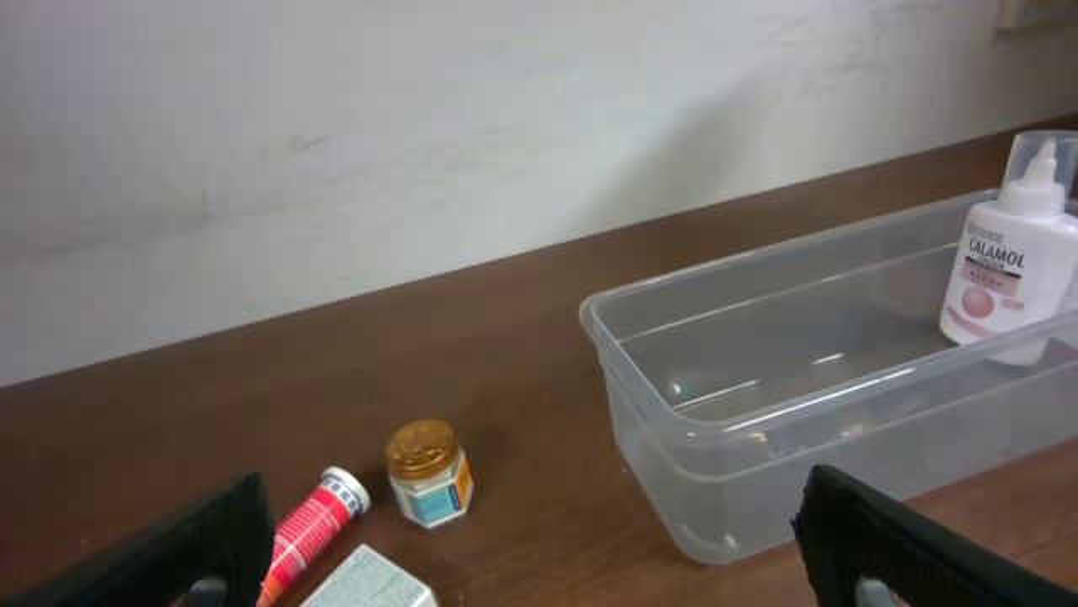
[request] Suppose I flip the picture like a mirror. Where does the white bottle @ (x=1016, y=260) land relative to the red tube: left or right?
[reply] left
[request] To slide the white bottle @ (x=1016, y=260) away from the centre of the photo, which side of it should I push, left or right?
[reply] left
